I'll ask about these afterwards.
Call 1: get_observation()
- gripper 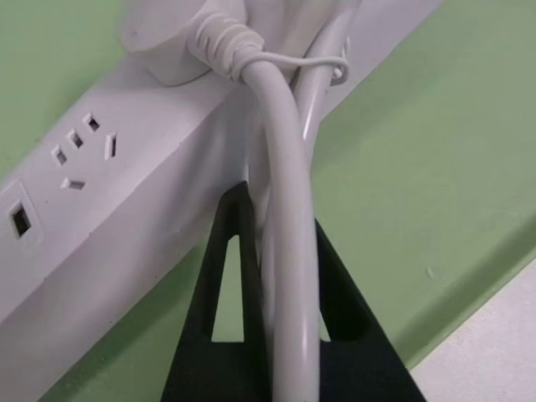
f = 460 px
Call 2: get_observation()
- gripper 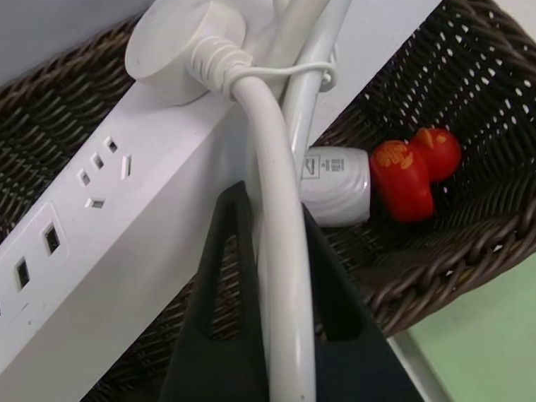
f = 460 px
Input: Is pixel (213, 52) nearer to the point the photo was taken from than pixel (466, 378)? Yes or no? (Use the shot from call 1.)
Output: yes
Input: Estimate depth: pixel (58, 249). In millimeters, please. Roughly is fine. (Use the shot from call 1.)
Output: 139 millimetres
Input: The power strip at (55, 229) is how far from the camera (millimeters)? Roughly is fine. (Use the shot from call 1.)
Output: 142 millimetres
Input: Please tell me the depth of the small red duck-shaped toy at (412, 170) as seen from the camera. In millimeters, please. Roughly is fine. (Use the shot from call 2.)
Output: 238 millimetres
